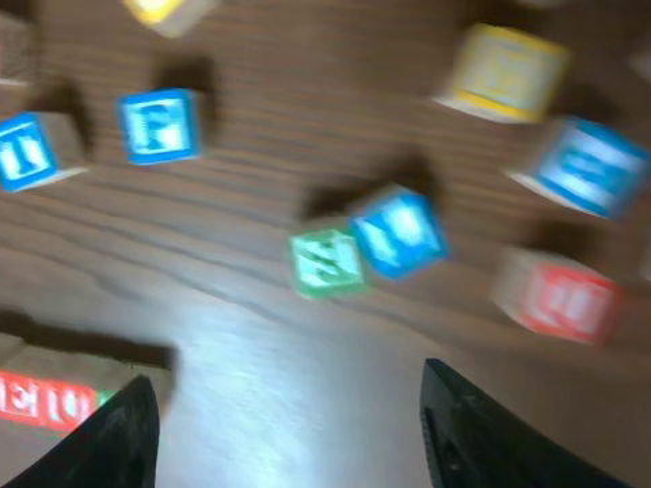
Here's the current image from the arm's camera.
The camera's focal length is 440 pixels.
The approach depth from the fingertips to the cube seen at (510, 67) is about 11.5 centimetres.
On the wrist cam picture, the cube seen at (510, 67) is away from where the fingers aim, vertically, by 6.2 centimetres up.
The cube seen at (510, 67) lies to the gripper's right.
